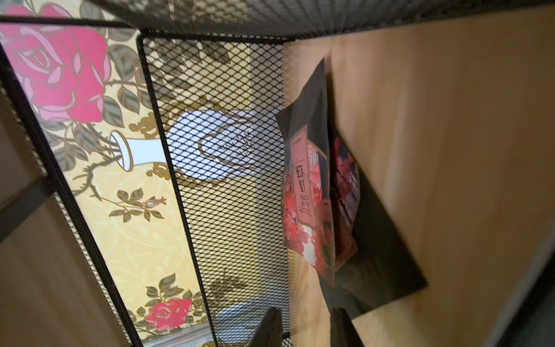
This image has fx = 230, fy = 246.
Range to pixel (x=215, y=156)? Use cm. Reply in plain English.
Close to 43.8 cm.
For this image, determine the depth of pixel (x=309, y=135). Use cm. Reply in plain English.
I'd estimate 12.6 cm.
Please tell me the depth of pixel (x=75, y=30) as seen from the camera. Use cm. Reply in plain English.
Somewhere near 31.0 cm.
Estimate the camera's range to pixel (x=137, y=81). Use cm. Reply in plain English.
Around 35.1 cm.
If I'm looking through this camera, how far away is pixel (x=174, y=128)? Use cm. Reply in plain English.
Roughly 39.6 cm.
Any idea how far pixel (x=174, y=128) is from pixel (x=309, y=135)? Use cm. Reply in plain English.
Somewhere around 32.8 cm.
